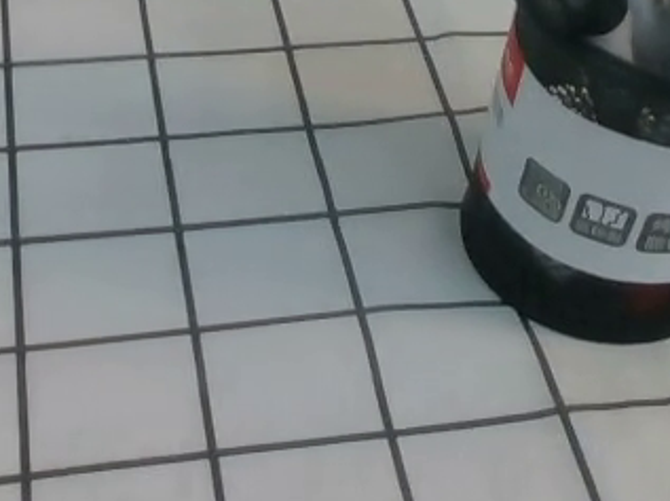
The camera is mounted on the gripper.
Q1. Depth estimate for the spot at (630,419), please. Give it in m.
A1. 0.356

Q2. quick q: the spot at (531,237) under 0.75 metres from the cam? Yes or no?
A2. yes

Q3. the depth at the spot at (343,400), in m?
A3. 0.351

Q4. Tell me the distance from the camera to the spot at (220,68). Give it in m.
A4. 0.440

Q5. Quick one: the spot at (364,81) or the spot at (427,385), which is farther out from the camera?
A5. spot at (364,81)

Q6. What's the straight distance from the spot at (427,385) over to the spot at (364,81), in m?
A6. 0.129

